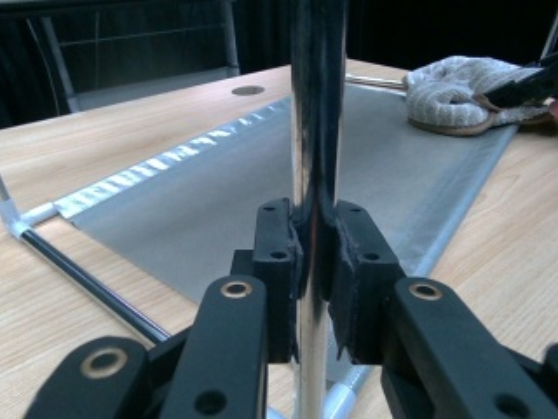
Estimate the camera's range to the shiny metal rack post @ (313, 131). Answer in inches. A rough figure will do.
3 inches
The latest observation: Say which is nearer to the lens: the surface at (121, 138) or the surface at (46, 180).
The surface at (46, 180)
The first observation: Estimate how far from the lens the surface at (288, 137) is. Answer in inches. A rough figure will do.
16 inches
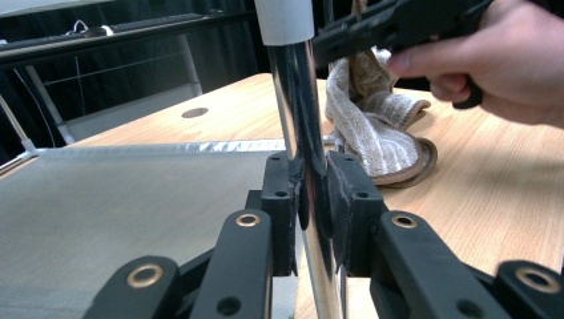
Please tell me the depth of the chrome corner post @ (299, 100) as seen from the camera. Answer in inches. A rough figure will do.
3 inches
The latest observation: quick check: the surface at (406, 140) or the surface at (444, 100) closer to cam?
The surface at (444, 100)
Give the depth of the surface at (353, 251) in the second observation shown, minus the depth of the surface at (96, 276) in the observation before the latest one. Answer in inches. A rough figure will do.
-6 inches
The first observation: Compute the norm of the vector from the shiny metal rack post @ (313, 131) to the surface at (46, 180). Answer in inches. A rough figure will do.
14 inches
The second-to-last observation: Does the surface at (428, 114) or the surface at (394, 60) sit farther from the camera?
The surface at (394, 60)
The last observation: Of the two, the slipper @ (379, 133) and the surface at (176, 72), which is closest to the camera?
The slipper @ (379, 133)
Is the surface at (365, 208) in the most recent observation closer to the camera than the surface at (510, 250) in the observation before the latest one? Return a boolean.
True
